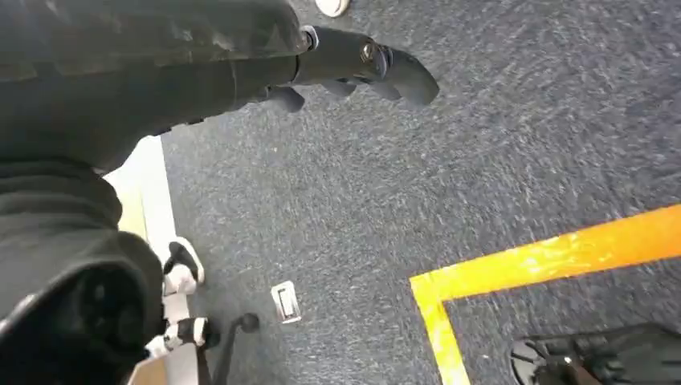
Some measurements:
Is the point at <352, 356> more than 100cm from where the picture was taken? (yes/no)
no
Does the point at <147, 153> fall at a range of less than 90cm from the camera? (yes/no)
no
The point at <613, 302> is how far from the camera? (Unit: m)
0.461m
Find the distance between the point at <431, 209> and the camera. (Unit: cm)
67.1cm
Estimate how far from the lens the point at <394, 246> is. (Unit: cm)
74.4cm
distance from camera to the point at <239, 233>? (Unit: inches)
49.7in
